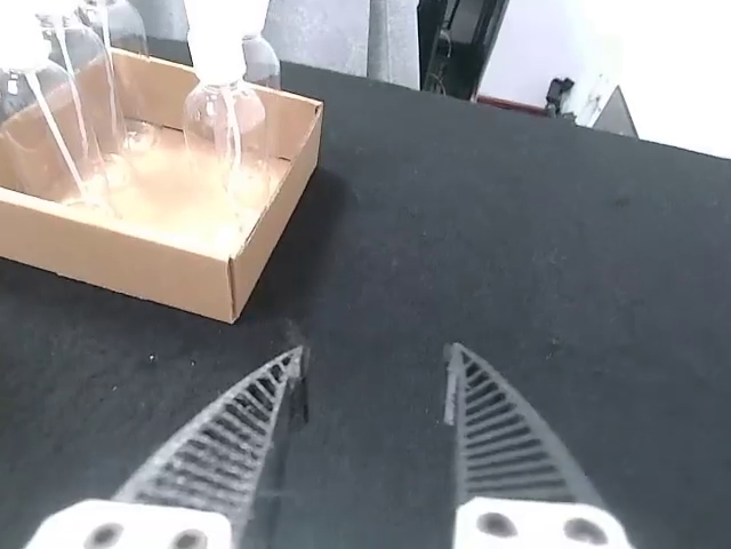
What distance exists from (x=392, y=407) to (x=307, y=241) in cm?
10.8

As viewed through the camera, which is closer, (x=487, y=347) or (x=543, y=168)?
(x=487, y=347)

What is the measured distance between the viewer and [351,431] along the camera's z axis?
23.3 centimetres

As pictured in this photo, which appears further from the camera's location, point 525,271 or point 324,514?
point 525,271

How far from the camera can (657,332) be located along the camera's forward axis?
0.279 m

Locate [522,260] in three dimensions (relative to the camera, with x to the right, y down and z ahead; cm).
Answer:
(9.5, -0.4, 30.3)

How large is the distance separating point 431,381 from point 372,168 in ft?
0.503

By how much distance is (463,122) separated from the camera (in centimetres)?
38.1

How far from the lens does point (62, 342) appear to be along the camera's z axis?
0.250 m

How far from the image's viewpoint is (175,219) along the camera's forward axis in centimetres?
30.3

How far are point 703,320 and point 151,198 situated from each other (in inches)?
12.73

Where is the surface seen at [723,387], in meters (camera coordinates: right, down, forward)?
(0.184, 0.060, 0.262)

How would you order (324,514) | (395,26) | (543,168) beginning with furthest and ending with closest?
(395,26) > (543,168) > (324,514)

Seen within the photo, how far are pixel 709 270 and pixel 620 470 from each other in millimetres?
150

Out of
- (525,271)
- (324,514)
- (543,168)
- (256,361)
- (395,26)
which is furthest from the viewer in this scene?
(395,26)

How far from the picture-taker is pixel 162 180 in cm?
32.4

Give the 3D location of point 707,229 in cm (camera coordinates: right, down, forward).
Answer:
(22.2, -2.4, 33.2)

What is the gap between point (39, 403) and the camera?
23.1 centimetres

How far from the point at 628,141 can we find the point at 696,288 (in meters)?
0.134

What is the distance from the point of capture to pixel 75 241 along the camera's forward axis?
9.75 inches

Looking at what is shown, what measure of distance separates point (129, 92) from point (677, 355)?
0.364 meters

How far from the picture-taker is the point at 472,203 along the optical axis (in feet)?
1.081

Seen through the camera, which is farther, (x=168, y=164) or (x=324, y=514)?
(x=168, y=164)
